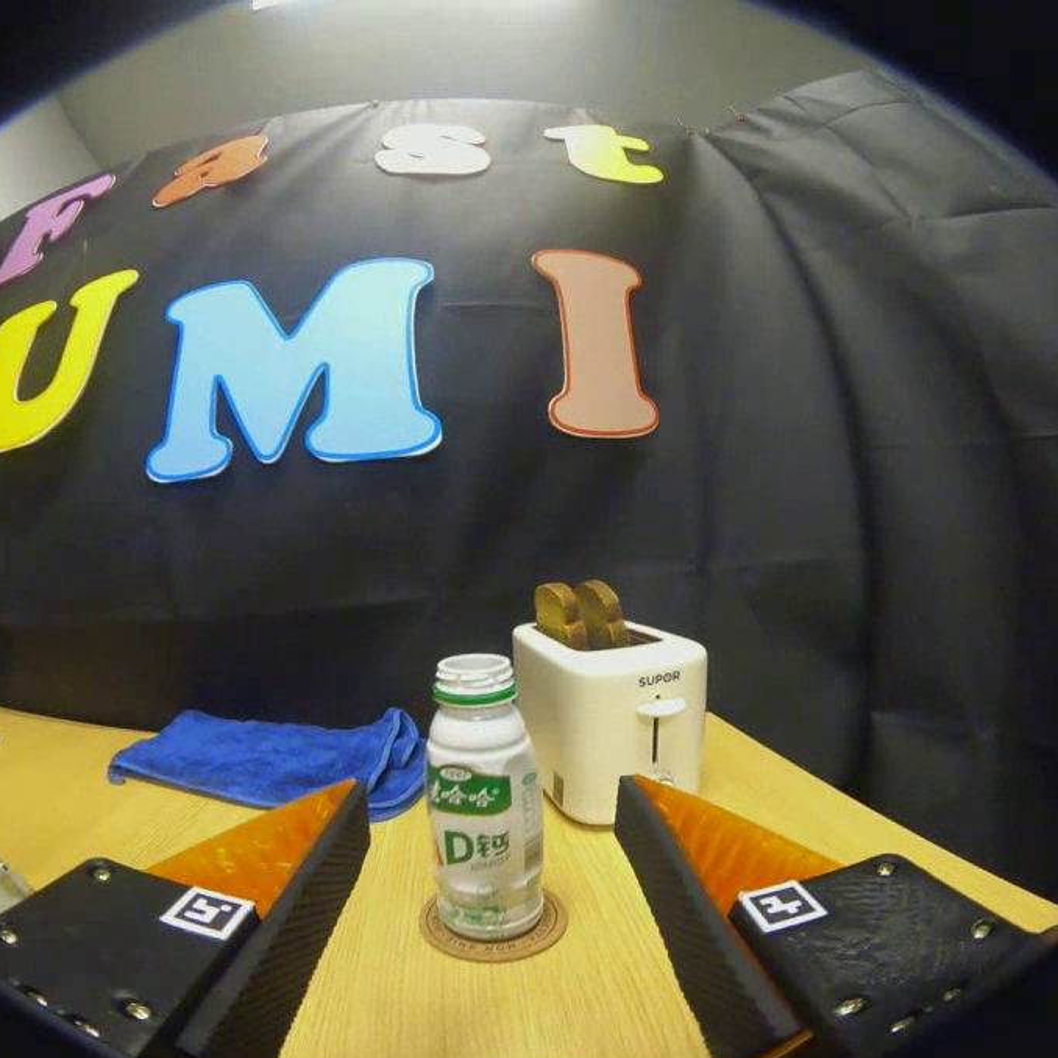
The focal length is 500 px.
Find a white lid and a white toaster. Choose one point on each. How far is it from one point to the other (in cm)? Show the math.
White lid: at (475, 676), depth: about 21.5 cm
White toaster: at (614, 704), depth: about 33.3 cm
Difference across the image: about 10.8 cm
Depth difference = 33.3 - 21.5 = 11.8 cm
Distance = sqrt(difference across the image^2 + depth difference^2) = sqrt(10.8^2 + 11.8^2) = 16.0 cm
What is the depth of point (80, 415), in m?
0.467
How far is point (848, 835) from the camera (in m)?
0.263
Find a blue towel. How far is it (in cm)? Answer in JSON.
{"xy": [253, 762], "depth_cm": 43.0}
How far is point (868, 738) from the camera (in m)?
0.473
